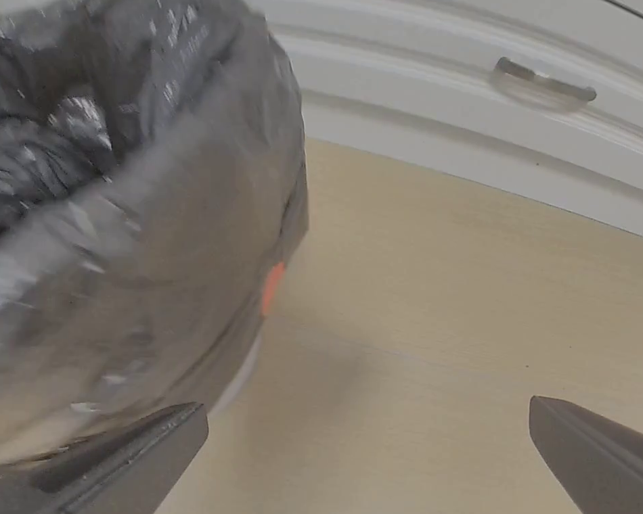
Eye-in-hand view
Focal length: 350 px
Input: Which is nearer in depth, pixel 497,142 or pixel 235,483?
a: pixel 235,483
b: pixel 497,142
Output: a
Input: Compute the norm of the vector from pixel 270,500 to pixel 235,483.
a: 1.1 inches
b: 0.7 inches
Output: a
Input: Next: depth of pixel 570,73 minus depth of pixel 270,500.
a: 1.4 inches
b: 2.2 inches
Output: a
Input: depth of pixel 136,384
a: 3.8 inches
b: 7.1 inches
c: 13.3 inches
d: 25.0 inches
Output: a
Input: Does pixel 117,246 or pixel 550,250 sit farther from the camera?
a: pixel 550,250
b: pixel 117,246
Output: a
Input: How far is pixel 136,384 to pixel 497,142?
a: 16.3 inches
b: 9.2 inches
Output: a
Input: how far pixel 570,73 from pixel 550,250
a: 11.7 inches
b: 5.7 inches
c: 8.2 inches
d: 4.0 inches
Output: c
